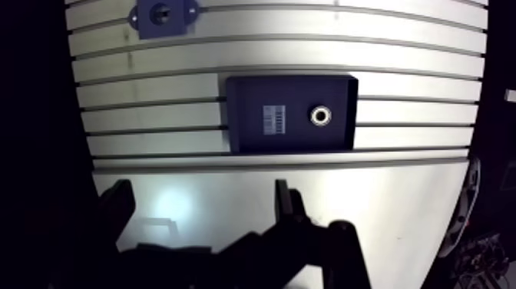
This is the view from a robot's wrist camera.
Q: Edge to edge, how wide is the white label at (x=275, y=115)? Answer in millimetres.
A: 36 mm.
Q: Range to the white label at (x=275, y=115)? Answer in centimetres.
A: 49 cm.
